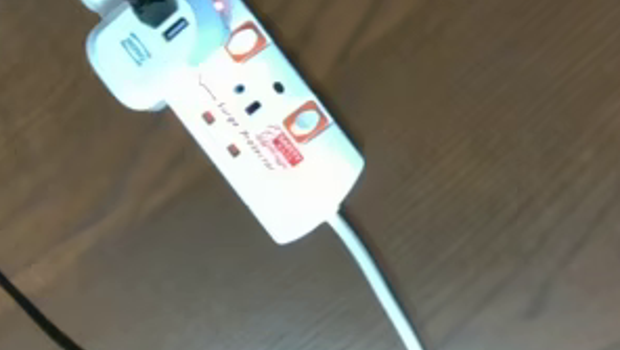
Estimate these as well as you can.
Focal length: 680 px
Is the spot at pixel (164,11) farther from the camera than the spot at pixel (145,187), or is it the other way around?
a) the spot at pixel (164,11)
b) the spot at pixel (145,187)
b)
Need depth of the spot at pixel (533,204) from the camera.
a) 39.4 cm
b) 13.4 cm
c) 19.2 cm
d) 27.5 cm
a)
Judging from the image, how far is the spot at pixel (145,187) from the spot at pixel (164,11)?
a) 11.1 cm
b) 7.5 cm
a)
How far into the scene is the spot at pixel (124,239), counting from the camera?
a) 76.6 cm
b) 20.6 cm
c) 39.8 cm
c)
From the camera, how far is the socket located at (231,72)?
a) 17.2 cm
b) 78.9 cm
c) 36.8 cm
d) 169.1 cm
c)
If I'm looking through this camera, how far away is the spot at pixel (229,227)?
a) 11.4 cm
b) 21.2 cm
c) 39.6 cm
c)
